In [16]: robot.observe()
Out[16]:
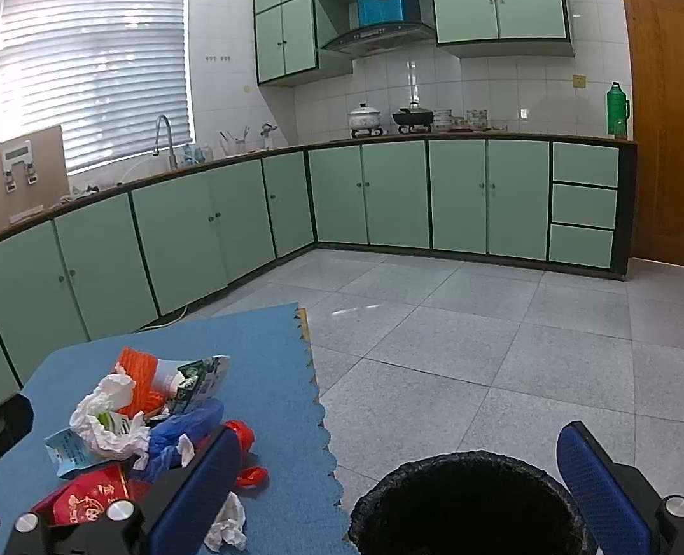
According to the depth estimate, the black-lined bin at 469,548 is fifty-five centimetres from the camera.
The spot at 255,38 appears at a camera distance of two hundred eighty-two centimetres.
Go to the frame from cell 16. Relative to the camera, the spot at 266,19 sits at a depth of two hundred sixty-eight centimetres.
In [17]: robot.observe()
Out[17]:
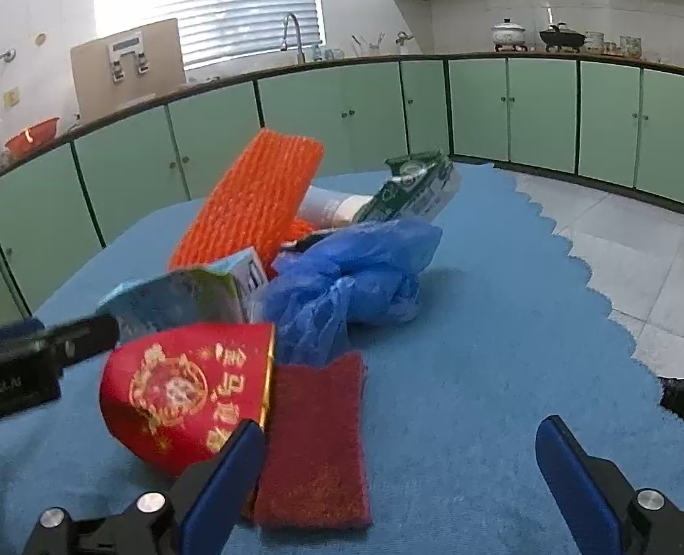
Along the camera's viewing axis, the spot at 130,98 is one hundred fifty-one centimetres out.
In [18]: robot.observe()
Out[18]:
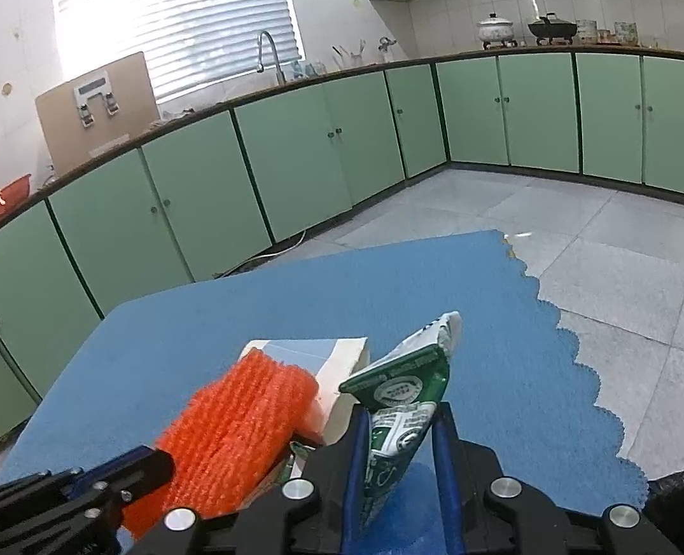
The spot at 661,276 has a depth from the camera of one hundred centimetres.
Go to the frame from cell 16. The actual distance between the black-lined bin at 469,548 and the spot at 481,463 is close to nineteen centimetres.
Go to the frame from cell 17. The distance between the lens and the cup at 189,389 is fifteen centimetres.
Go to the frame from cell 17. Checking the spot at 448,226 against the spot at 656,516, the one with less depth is the spot at 656,516.
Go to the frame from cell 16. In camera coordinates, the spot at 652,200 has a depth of one hundred ninety-four centimetres.
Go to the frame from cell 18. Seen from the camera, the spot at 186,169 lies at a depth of one hundred fifty-four centimetres.
